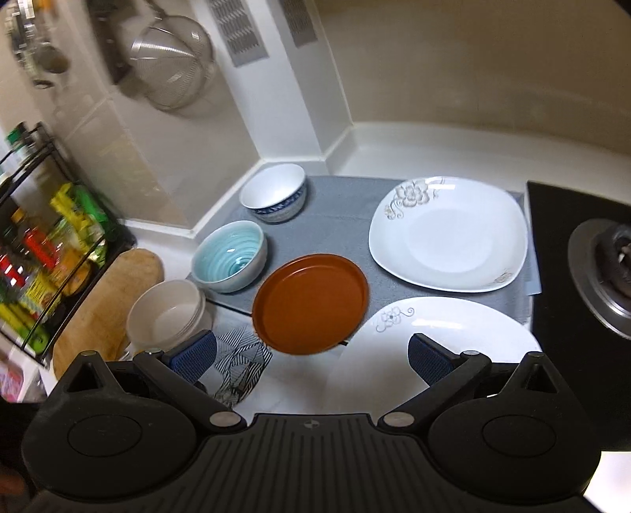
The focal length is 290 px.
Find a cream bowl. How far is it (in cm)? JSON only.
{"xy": [168, 316], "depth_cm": 40.2}
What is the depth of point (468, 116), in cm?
45.5
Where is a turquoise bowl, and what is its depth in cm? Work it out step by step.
Location: (231, 257)
Endpoints: (201, 287), (261, 227)
Apparent size = sqrt((261 - 201)**2 + (287 - 227)**2) = 85 px
Real size ~ 12.4 cm
Depth = focal length * real size / apparent size = 290 * 12.4 / 85 = 42.3 cm
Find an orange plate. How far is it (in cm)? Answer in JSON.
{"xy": [312, 304], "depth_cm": 36.2}
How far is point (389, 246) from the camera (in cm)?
37.1
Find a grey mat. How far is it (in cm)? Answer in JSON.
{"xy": [339, 221], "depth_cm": 46.2}
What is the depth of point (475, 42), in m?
0.334
